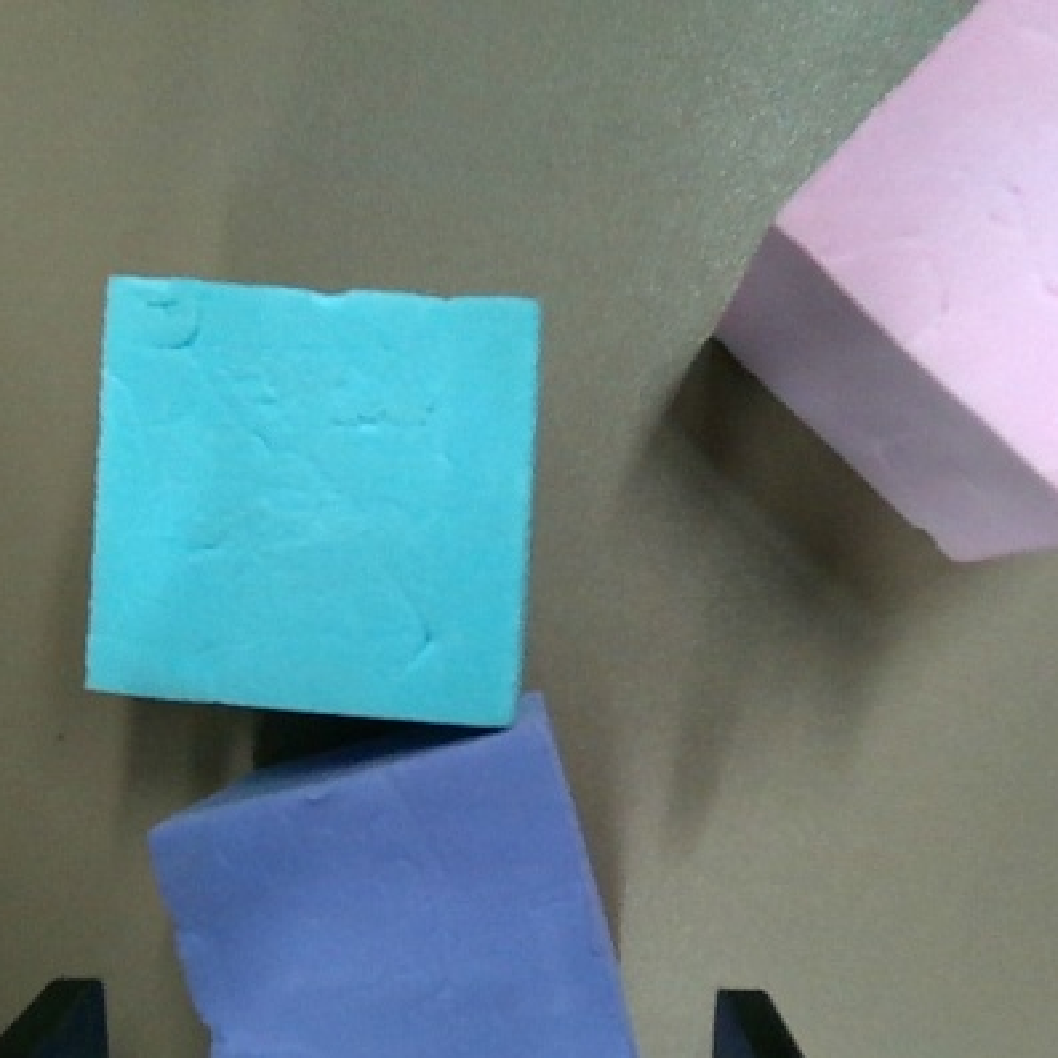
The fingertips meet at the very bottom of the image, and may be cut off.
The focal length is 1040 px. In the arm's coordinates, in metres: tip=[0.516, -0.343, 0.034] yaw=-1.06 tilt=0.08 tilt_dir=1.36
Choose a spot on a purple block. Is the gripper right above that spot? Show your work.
Purple block: pixel (403, 974)
Going straight down, the gripper lands at: (412, 1041)
Offset right in the picture ≈ 0.002 m
Offset up in the picture ≈ 0.017 m
Picture right, in the arm's axes = (cos(yaw), sin(yaw)) = (cos(-1.06), sin(-1.06)) = (0.489, -0.872)
Picture up, in the arm's axes = (-sin(yaw), cos(yaw)) = (0.872, 0.489)
Move = offset right × picture right + offset up × picture up = 0.002 × (0.489, -0.872) + 0.017 × (0.872, 0.489) = (0.016, 0.007) m
Target = tip + move = (0.516, -0.343) + (0.016, 0.007) = (0.532, -0.336) m
Distance to move = √(0.016² + 0.007²) = 0.017 m
Lined up (within 0.02 m)? 0.017 < 0.02, so yes
